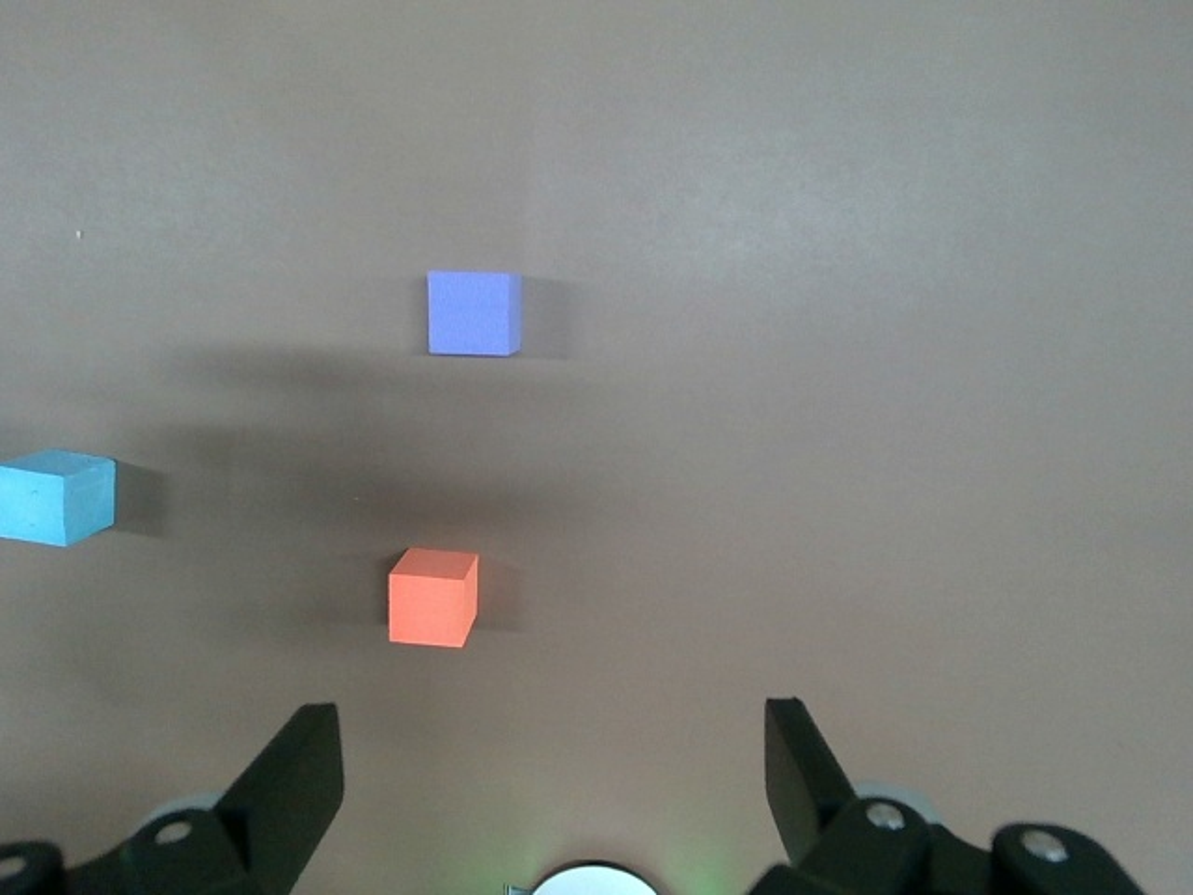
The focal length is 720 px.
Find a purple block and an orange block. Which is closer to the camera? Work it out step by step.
Purple block: pixel (470, 314), depth ≈ 52.8 cm
Orange block: pixel (435, 597), depth ≈ 58.4 cm
Compare the depths: 52.8 < 58.4
Closer: purple block
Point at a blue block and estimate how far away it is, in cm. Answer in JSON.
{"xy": [54, 496], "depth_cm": 57.1}
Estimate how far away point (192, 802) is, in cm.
71.3
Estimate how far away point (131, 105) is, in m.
0.560
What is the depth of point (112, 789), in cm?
71.1
